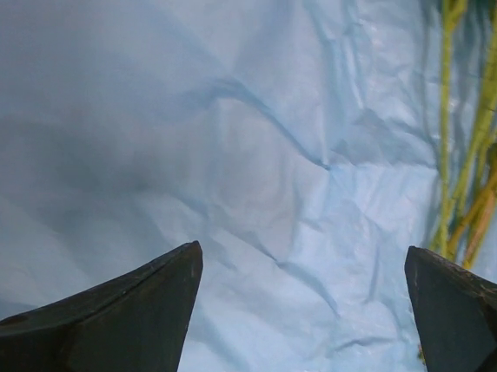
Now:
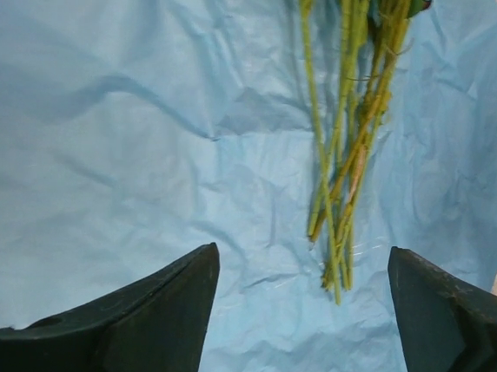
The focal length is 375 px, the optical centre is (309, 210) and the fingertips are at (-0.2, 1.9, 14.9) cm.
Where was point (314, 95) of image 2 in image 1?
[444, 126]
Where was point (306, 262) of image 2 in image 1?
[405, 325]
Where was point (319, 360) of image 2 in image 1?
out of view
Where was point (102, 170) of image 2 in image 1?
[194, 192]
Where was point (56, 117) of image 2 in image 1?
[158, 122]
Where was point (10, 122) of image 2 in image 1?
[109, 122]
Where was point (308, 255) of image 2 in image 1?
[408, 317]
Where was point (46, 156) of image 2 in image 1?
[137, 167]
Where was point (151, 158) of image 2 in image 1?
[252, 183]
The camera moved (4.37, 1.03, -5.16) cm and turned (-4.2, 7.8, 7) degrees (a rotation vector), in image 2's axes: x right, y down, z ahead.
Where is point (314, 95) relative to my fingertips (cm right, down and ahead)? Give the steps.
Same point in image 1: (444, 126)
Lens distortion: small
Without the rotation = (444, 126) rotated by (4.2, -7.8, -7) degrees = (378, 88)
Shift in x = 378 − 314 = 64 px
Pixels from centre = 378 − 309 = 69 px
Depth = (focal length × move right − pixels from centre × move ahead) ÷ shift = (375 × 4.37 − 69 × (-5.16)) ÷ 64 = (1638.75 − (-356.04)) ÷ 64 = 1994.79 ÷ 64 = 31.2 cm
Right of the camera = (x − centre x) × depth ÷ focal length = (314 − 309) × 31.2 ÷ 375 = 0.4 cm
Down from the camera = (y − centre y) × depth ÷ focal length = (95 − 210) × 31.2 ÷ 375 = -9.6 cm
From the fingertips = (right, down, depth) − fingertips = (0.4, -9.6, 31.2) − (-0.2, 1.9, 14.9) = (0.6, -11.5, 16.3) cm
Between the fingers? no
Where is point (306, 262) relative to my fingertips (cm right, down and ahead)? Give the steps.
Same point in image 1: (405, 325)
Lens distortion: small
Without the rotation = (405, 325) rotated by (4.2, -7.8, -7) degrees = (362, 284)
Shift in x = 362 − 306 = 56 px
Pixels from centre = 362 − 309 = 53 px
Depth = (focal length × move right − pixels from centre × move ahead) ÷ shift = (375 × 4.37 − 53 × (-5.16)) ÷ 56 = (1638.75 − (-273.48)) ÷ 56 = 1912.23 ÷ 56 = 34.1 cm
Right of the camera = (x − centre x) × depth ÷ focal length = (306 − 309) × 34.1 ÷ 375 = -0.3 cm
Down from the camera = (y − centre y) × depth ÷ focal length = (262 − 210) × 34.1 ÷ 375 = 4.7 cm
From the fingertips = (right, down, depth) − fingertips = (-0.3, 4.7, 34.1) − (-0.2, 1.9, 14.9) = (-0.1, 2.8, 19.2) cm
Between the fingers? no
